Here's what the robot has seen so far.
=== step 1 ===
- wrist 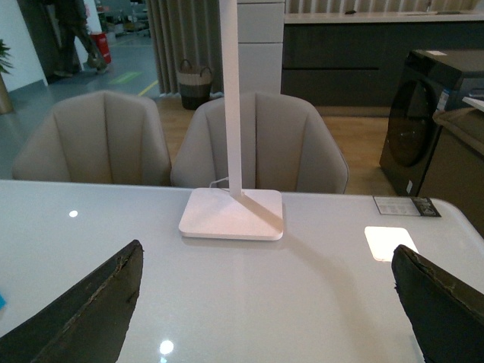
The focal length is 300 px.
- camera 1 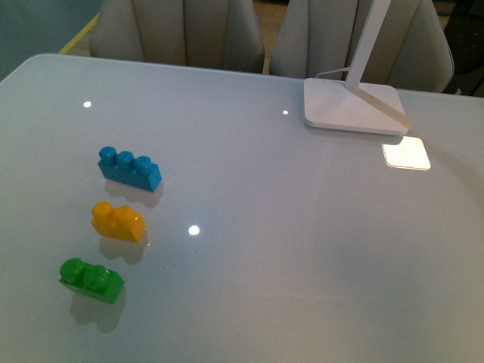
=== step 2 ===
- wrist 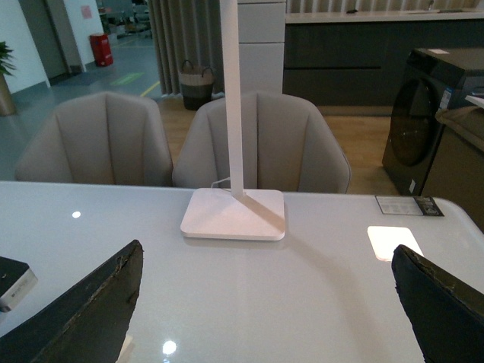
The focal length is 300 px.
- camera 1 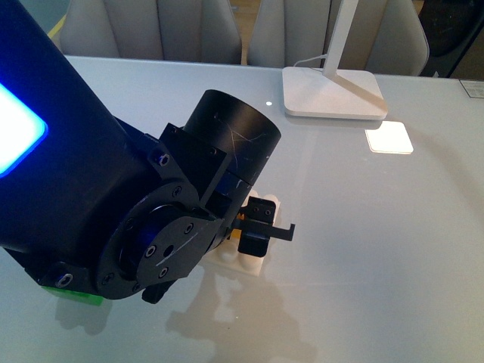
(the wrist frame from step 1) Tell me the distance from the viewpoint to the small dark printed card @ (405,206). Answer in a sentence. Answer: Relative to the camera, the small dark printed card @ (405,206) sits at a depth of 29.5in.
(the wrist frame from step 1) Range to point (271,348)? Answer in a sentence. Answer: Relative to the camera, point (271,348) sits at a depth of 17.8in.
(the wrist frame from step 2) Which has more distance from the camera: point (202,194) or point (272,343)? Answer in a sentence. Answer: Of point (272,343) and point (202,194), the one farther from the camera is point (202,194).
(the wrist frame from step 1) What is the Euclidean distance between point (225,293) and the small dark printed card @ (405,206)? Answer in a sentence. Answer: The real-world distance between point (225,293) and the small dark printed card @ (405,206) is approximately 19.9in.
